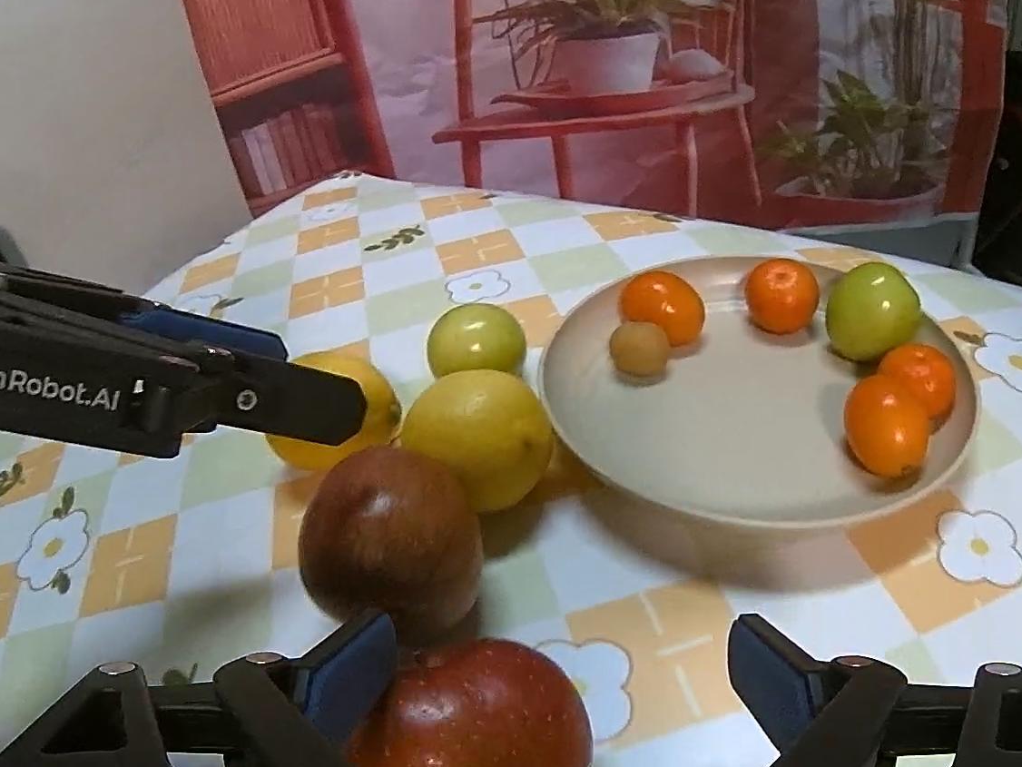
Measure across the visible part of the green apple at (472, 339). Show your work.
Physical size ≈ 4.7 cm
Edge pixels: (427, 341), (526, 337)
Size in pixels = √((526 - 427)² + (341 - 337)²) = 99 px
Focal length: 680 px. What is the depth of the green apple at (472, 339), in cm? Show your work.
Depth = focal length · physical size / size in pixels = 680 · 4.7 / 99 = 32.3 cm
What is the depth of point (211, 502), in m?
0.305
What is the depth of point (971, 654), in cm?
19.9
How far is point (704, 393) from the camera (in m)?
0.311
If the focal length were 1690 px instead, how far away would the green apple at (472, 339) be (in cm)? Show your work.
Depth = focal length · physical size / size in pixels = 1690 · 4.7 / 99 = 80.2 cm
